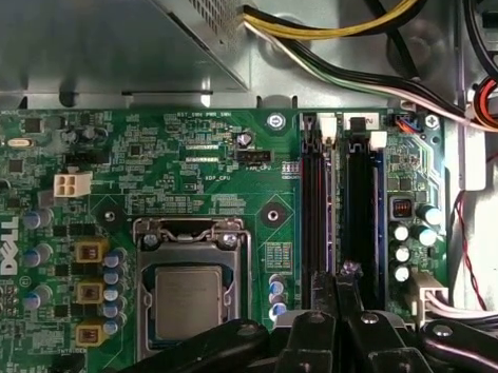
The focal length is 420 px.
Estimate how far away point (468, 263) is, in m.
0.20
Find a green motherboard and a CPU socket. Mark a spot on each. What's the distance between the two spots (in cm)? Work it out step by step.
Green motherboard: at (135, 229), depth ≈ 18.8 cm
CPU socket: at (194, 262), depth ≈ 18.7 cm
Difference across the image ≈ 3.1 cm
Depth difference = 18.8 − 18.7 = 0.1 cm
Distance = √(difference across the image² + depth difference²) = √(3.1² + 0.1²) = 3.1 cm
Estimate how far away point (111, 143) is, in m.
0.19
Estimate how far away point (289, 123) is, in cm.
19.5
